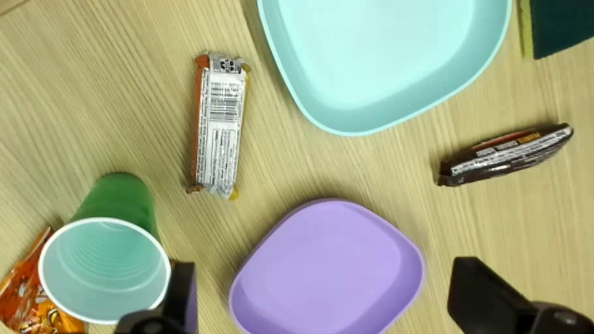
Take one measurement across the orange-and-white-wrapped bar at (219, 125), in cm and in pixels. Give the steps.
Physical size ≈ 3.9 cm
Endpoints: (194, 123), (241, 128)
Apparent size = sqrt((241 - 194)^2 + (128 - 123)^2) = 47 px
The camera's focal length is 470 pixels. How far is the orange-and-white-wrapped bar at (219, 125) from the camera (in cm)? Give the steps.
Distance from the camera = focal length * physical size / apparent size = 470 * 3.9 / 47 = 39.0 cm
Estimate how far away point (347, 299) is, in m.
0.53
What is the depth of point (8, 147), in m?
0.41
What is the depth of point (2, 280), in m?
0.47
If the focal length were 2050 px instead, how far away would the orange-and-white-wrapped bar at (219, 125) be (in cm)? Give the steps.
Distance from the camera = focal length * physical size / apparent size = 2050 * 3.9 / 47 = 170.1 cm
